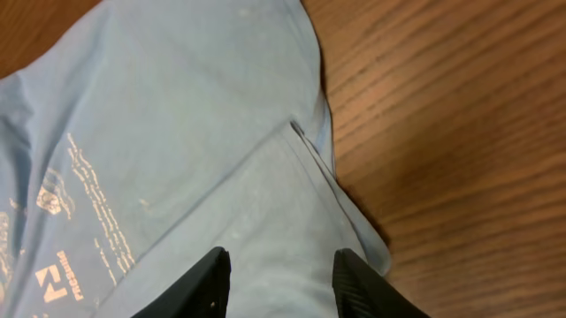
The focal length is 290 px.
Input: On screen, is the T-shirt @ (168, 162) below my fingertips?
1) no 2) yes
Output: 1
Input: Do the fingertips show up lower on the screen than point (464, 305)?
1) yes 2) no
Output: 2
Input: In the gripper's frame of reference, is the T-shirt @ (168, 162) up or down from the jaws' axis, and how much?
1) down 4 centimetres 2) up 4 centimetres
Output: 1
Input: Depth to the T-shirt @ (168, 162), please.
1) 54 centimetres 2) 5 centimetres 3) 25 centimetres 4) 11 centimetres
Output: 3
